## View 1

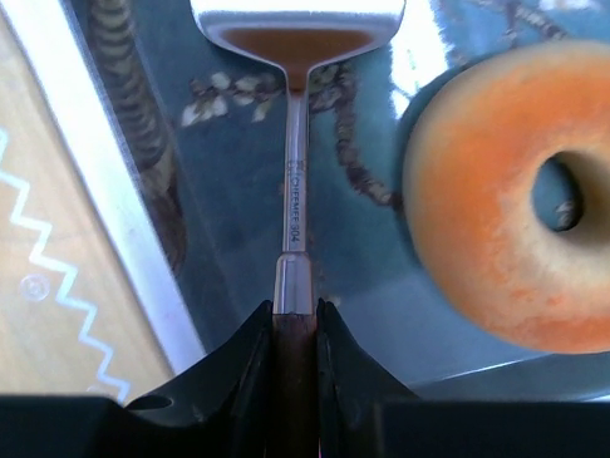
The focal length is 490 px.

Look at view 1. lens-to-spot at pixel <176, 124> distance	16.8 cm
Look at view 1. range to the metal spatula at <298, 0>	13.3 cm
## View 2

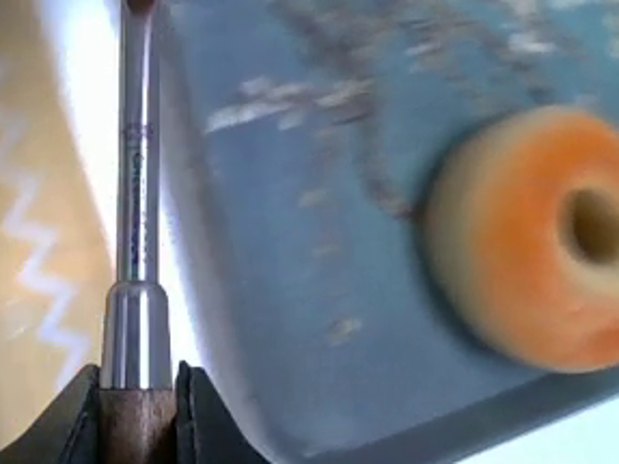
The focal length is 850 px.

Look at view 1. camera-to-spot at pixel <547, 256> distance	13.3 cm
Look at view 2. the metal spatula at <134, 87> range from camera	12.4 cm
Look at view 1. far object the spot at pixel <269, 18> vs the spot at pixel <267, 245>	the spot at pixel <267, 245>
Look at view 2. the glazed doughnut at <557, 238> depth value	28.3 cm
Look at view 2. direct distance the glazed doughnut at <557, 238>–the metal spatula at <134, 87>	19.1 cm
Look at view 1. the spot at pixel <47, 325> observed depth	19.2 cm
